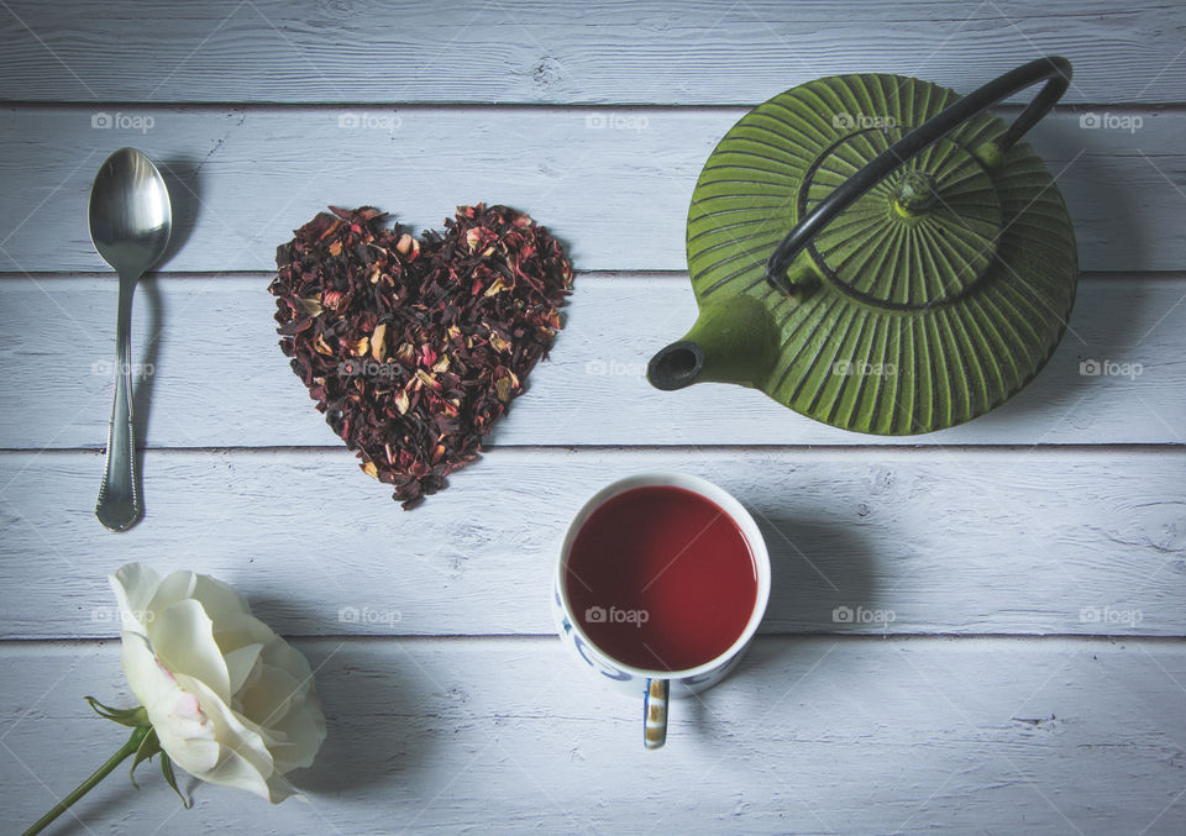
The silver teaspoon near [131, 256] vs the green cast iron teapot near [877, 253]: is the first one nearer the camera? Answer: Nope.
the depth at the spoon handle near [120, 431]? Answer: 0.478 metres.
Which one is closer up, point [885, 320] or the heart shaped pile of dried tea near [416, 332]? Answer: Point [885, 320].
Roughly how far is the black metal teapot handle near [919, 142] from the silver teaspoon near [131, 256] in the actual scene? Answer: 0.313 metres.
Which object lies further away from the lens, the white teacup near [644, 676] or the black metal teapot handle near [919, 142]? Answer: The white teacup.
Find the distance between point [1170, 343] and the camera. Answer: 0.491 metres.
